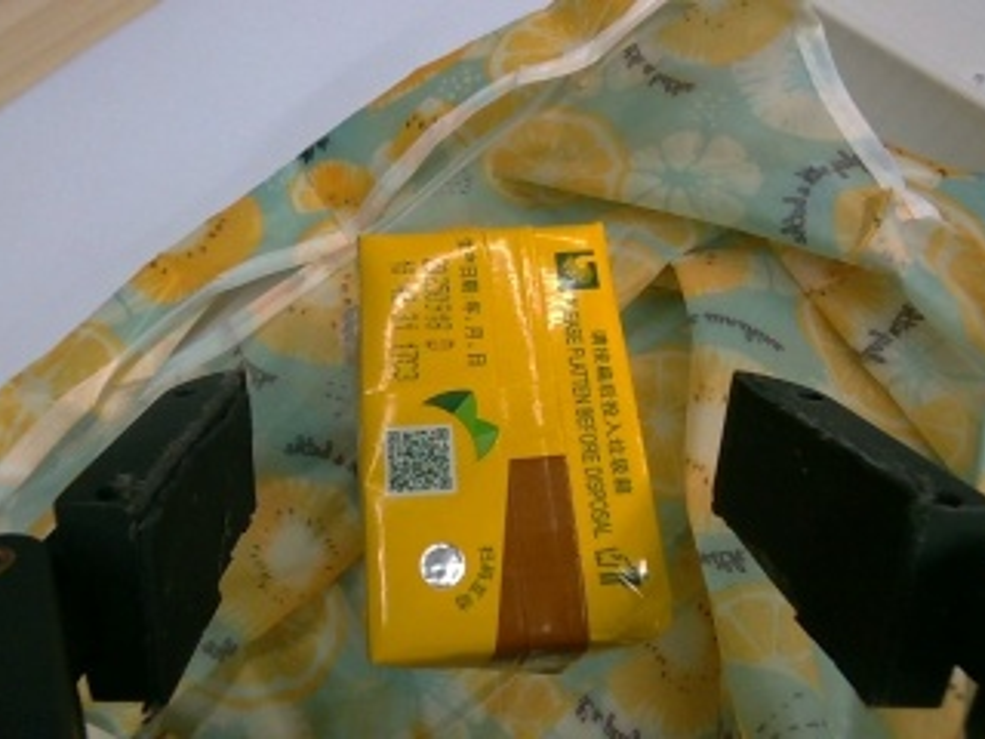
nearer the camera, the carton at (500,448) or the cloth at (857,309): the carton
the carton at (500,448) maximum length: 2.5 inches
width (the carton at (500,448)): 1.6 inches
